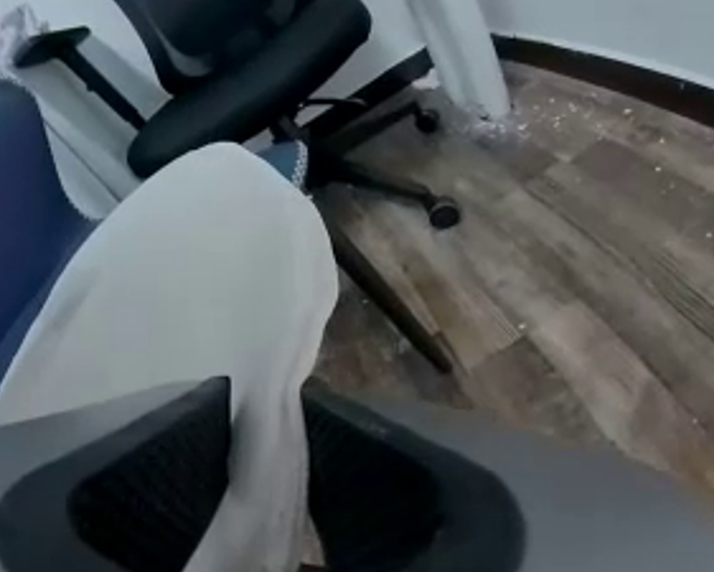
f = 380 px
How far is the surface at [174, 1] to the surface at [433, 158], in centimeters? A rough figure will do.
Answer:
approx 77 centimeters
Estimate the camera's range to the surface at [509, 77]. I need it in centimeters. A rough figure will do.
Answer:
Around 96 centimeters.
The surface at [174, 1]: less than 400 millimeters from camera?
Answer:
nope
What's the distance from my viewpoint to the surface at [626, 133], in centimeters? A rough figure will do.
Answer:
68 centimeters, roughly.
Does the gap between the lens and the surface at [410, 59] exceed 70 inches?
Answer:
nope
